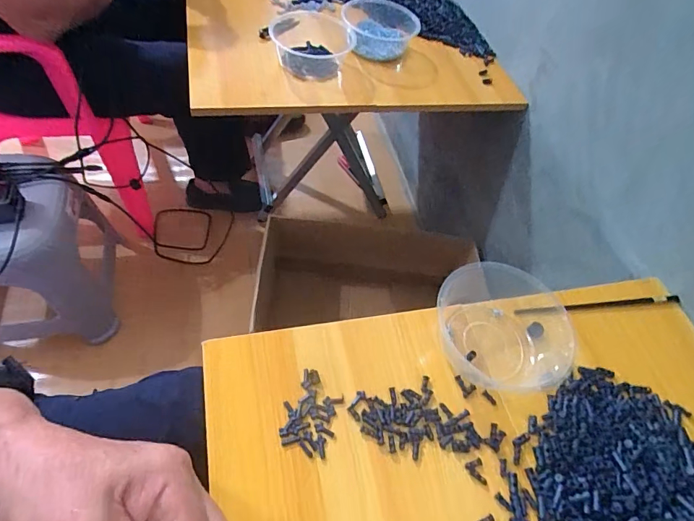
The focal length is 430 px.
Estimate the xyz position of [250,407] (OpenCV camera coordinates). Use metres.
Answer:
(-0.093, 0.140, 0.409)

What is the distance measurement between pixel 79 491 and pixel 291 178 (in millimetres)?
979

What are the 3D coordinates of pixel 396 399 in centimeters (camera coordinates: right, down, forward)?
(4.9, 13.9, 43.4)

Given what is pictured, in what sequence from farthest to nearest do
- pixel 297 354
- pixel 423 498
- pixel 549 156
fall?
pixel 549 156, pixel 297 354, pixel 423 498

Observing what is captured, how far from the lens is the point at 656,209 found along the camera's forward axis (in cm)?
60.7

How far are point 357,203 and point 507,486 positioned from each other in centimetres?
94.5

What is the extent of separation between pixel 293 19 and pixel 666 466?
35.62 inches

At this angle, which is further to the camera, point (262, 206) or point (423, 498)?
point (262, 206)

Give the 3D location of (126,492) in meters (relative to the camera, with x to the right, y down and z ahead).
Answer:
(-0.105, 0.110, 0.202)

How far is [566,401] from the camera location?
0.457 meters

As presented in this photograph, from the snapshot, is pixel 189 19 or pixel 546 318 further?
pixel 189 19

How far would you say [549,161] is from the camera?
782mm

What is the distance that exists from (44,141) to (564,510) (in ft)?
4.773

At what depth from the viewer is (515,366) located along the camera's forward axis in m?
0.475

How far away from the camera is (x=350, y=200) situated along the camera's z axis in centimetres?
126.4

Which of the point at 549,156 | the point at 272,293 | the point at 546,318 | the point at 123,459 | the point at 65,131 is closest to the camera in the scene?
the point at 123,459

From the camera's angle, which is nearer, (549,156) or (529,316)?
(529,316)

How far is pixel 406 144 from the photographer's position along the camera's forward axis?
1349 millimetres

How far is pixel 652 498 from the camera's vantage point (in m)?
0.384

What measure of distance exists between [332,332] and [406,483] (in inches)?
6.31

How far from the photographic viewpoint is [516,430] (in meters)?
0.434

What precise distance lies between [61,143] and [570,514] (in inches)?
56.60

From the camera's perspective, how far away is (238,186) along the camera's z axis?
3.903 feet
